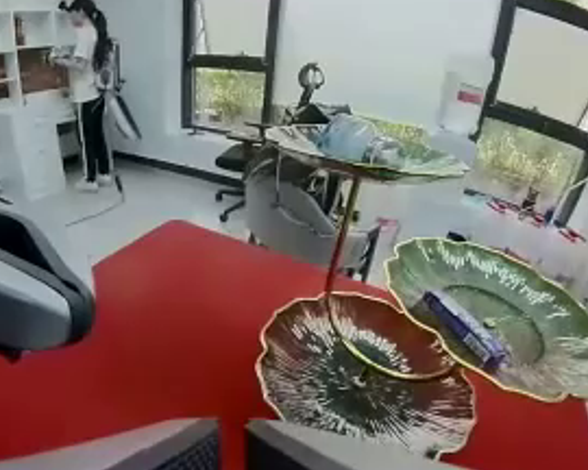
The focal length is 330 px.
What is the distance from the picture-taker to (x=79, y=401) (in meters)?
0.295

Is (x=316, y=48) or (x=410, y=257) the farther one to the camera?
(x=316, y=48)

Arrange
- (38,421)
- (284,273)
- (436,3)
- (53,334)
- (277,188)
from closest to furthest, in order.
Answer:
(53,334) → (38,421) → (284,273) → (277,188) → (436,3)

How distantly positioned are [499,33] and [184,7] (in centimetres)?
273.0

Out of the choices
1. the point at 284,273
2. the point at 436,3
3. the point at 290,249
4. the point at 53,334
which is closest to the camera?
the point at 53,334

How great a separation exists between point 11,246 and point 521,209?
112.28 inches

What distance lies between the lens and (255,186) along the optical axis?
105.1 cm

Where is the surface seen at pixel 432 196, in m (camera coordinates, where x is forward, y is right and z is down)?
(2.122, 0.901, -0.251)

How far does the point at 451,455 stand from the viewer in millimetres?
321

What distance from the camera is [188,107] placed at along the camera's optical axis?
10.648ft

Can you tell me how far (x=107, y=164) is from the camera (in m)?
2.706

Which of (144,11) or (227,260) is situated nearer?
(227,260)

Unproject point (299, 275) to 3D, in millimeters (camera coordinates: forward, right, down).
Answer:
(584, 11, 71)

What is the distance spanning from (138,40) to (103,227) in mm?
1992

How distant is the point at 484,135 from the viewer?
247.7cm

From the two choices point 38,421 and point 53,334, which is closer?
point 53,334

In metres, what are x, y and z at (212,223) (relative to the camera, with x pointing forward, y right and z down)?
(2.449, -0.617, -0.096)

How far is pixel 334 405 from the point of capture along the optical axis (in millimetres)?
339

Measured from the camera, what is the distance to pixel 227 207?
269.9 cm

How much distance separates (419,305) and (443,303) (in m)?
0.021

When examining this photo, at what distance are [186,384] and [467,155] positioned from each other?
210.1 cm

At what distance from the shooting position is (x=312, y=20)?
2548 millimetres

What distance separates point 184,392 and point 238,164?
6.847 ft
